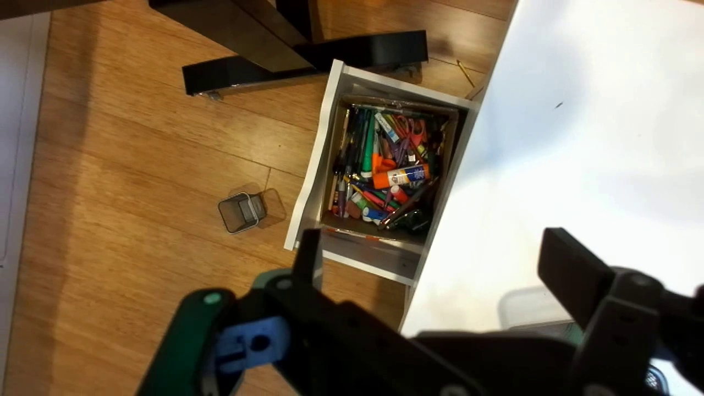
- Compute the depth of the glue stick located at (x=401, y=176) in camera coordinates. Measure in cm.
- 73.1 cm
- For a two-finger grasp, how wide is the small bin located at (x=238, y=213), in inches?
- 4.9 in
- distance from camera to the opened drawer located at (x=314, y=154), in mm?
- 694 mm
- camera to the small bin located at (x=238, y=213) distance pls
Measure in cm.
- 116.0 cm
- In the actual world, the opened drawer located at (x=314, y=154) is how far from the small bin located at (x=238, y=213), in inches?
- 21.6 in
